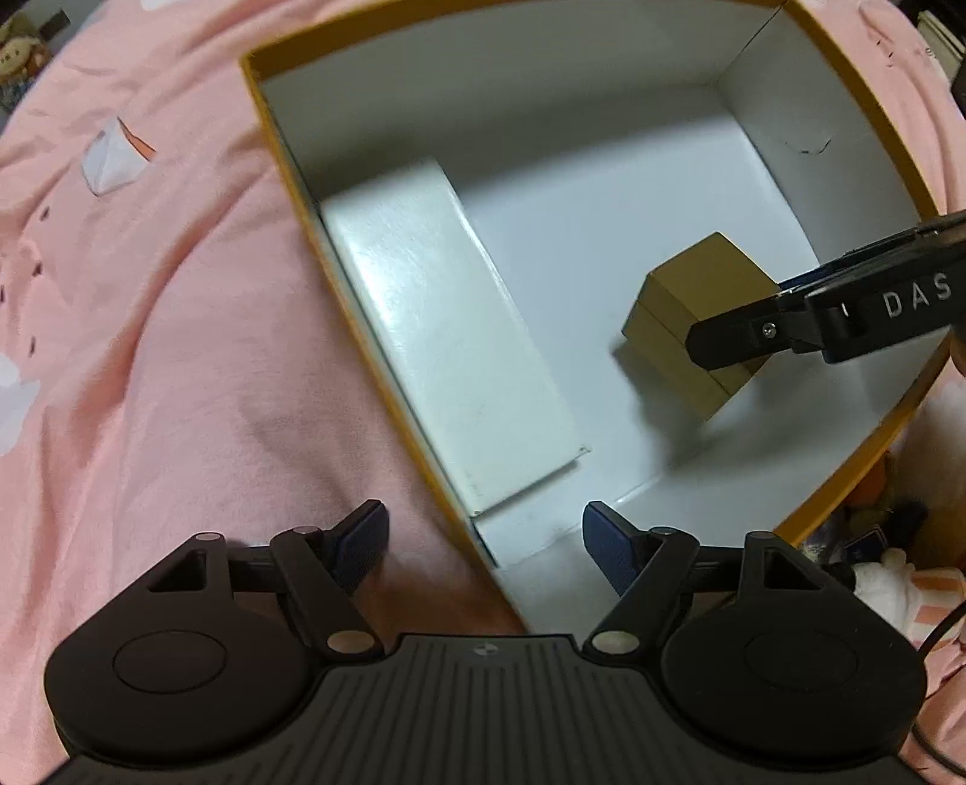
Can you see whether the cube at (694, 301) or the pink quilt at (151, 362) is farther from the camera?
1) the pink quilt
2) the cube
2
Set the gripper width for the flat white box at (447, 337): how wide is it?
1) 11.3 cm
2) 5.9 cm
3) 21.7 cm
2
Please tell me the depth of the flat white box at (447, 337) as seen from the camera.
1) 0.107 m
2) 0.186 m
2
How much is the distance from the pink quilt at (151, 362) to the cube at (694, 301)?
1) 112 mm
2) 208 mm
2
